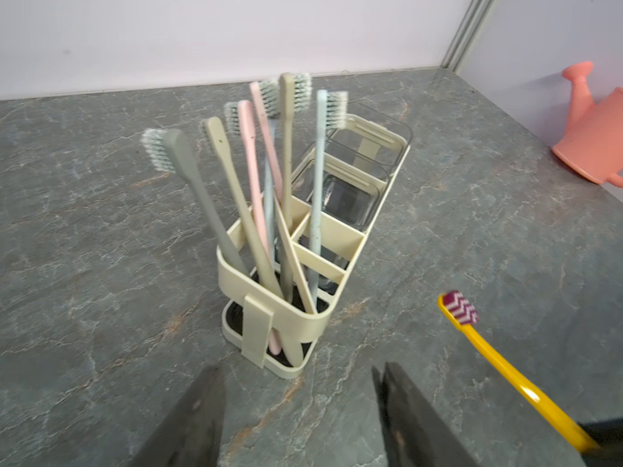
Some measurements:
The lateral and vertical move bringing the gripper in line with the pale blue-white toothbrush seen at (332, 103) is 2.0 cm to the right and 6.3 cm up.
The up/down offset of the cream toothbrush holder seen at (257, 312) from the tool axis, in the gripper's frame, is 5.0 cm down.
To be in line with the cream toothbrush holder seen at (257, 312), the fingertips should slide 2.4 cm to the left.
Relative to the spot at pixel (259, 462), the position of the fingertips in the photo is higher.
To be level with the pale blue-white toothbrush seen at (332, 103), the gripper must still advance 10.8 cm.
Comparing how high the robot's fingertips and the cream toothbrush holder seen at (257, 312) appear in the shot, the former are lower.
